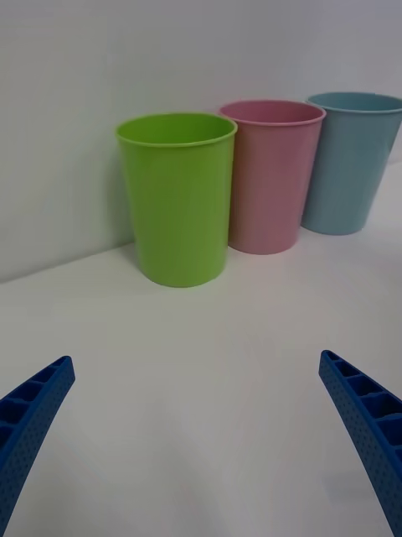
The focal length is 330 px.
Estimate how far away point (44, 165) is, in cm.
48.4
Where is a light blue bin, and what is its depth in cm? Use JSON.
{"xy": [355, 146], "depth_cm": 54.2}
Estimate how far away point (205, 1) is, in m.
0.467
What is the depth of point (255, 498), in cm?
28.1
